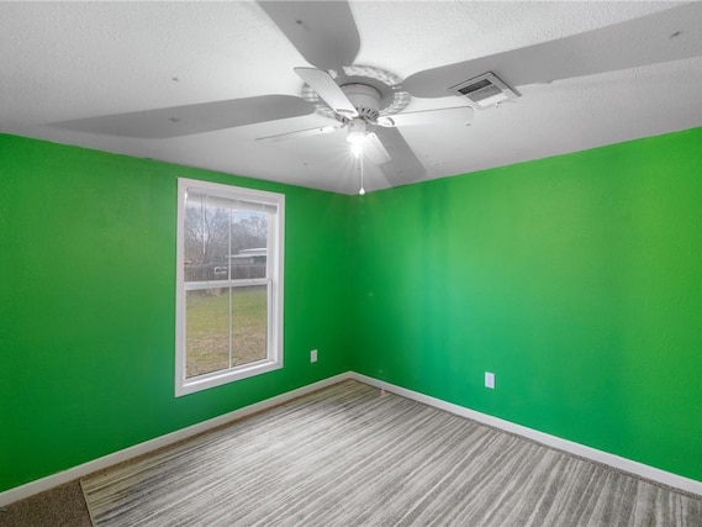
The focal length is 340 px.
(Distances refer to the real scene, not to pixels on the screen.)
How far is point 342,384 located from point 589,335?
101 inches

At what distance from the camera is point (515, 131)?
2.09 m

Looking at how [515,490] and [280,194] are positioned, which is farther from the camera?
[280,194]

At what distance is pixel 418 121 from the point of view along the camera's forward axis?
1.63 m

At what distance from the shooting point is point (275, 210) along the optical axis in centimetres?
351

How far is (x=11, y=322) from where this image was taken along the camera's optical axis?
2.20m

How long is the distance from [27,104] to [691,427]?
420 cm

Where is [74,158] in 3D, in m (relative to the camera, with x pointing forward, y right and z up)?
(2.41, -1.89, 0.72)

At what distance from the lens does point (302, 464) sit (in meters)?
2.44

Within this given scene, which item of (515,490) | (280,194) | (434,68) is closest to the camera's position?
(434,68)

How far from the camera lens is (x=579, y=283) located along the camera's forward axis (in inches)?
96.9

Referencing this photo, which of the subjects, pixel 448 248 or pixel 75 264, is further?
pixel 448 248

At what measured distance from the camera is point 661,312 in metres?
2.12

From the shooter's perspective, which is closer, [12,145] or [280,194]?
[12,145]

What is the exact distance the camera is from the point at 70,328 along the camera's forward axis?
7.86 ft

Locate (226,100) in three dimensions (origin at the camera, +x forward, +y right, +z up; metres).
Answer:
(1.74, -0.62, 0.82)

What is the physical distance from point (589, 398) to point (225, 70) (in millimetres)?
3072

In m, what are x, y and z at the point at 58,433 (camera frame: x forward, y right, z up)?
(2.36, -1.95, -1.14)

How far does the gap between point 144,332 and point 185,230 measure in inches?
34.6

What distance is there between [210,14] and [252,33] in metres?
0.15

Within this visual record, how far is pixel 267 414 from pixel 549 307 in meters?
2.68

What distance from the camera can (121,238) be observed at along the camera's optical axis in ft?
8.51

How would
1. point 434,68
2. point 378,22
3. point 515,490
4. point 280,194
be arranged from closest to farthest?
point 378,22
point 434,68
point 515,490
point 280,194
